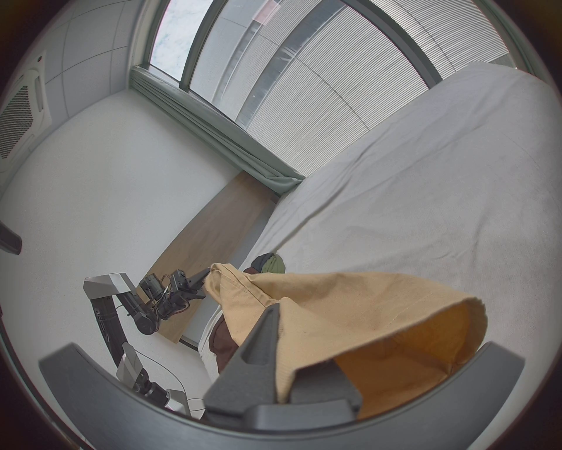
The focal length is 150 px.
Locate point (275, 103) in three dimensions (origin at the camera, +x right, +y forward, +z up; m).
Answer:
(-0.039, 0.989, 0.940)

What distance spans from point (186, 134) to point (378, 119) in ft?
5.650

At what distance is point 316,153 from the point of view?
1.167 metres

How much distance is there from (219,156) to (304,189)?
0.954 meters

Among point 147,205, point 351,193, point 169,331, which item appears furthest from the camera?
point 147,205

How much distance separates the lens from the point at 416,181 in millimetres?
291

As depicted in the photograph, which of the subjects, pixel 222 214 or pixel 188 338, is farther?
pixel 222 214

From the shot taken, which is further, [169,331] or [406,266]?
[169,331]

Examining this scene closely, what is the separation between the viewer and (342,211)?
0.499 metres

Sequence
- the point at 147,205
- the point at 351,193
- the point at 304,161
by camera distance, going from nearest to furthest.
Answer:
the point at 351,193 < the point at 147,205 < the point at 304,161

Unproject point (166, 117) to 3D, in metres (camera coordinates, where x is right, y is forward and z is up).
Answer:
(-1.232, 1.179, 1.154)

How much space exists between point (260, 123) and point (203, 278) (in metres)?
1.271

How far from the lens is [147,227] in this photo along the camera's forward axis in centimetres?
83.3

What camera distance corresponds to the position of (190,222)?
1001 millimetres

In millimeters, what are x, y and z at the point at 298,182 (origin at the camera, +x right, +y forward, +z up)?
(155, 1307, 372)

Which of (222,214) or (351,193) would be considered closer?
(351,193)

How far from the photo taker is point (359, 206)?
44.0 cm

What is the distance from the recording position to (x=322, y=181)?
2.877 feet

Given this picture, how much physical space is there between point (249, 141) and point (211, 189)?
1.707 ft

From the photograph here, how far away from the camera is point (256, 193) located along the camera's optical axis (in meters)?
1.420

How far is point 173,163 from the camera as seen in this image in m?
1.091

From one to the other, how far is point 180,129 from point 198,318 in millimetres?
1718

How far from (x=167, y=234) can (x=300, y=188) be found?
1.049 meters
